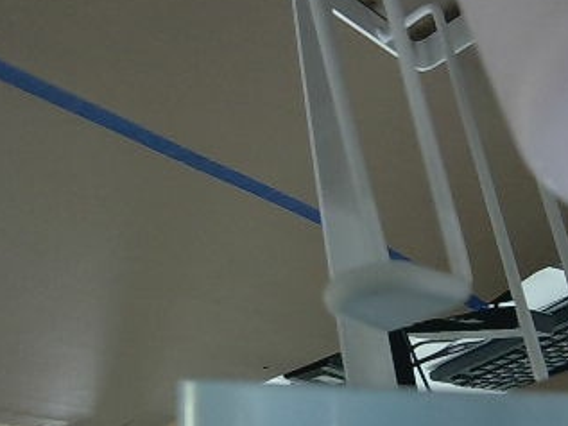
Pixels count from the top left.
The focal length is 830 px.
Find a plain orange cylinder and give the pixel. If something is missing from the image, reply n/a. n/a
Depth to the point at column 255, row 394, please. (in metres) 0.105 m from the camera.
